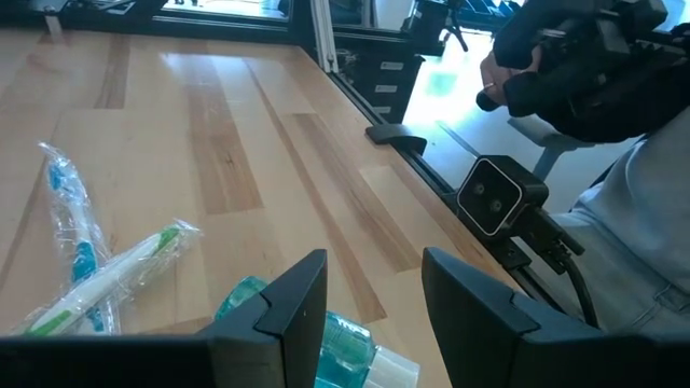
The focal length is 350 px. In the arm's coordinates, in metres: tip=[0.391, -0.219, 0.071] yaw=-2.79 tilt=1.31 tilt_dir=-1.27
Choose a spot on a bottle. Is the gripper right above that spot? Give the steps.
Bottle: at (358, 364)
Spot straight below the gripper: (345, 358)
Gap right in the picture ≈ 0.006 m
Gap up in the picture ≈ -0.001 m
Picture right, in the arm's axes = (cos(yaw), sin(yaw)) = (cos(-2.79), sin(-2.79)) = (-0.939, -0.344)
Picture up, in the arm's axes = (-sin(yaw), cos(yaw)) = (0.344, -0.939)
Move = gap right · picture right + gap up · picture up = 0.006 · (-0.939, -0.344) + (-0.001) · (0.344, -0.939) = (-0.006, -0.001) m
New position = tip + move = (0.391, -0.219) + (-0.006, -0.001) = (0.385, -0.220) m
Length of the move = √((-0.006)² + (-0.001)²) = 0.006 m
Lined up (within 0.02 m)? 0.006 < 0.02, so yes
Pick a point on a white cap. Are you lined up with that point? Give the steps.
White cap: at (394, 371)
Spot straight below the gripper: (345, 358)
Gap right in the picture ≈ 0.020 m
Gap up in the picture ≈ -0.002 m
Picture right, in the arm's axes = (cos(yaw), sin(yaw)) = (cos(-2.79), sin(-2.79)) = (-0.939, -0.344)
Picture up, in the arm's axes = (-sin(yaw), cos(yaw)) = (0.344, -0.939)
Move = gap right · picture right + gap up · picture up = 0.020 · (-0.939, -0.344) + (-0.002) · (0.344, -0.939) = (-0.019, -0.005) m
New position = tip + move = (0.391, -0.219) + (-0.019, -0.005) = (0.372, -0.224) m
Length of the move = √((-0.019)² + (-0.005)²) = 0.01965 m
Lined up (within 0.02 m)? 0.01965 < 0.02, so yes
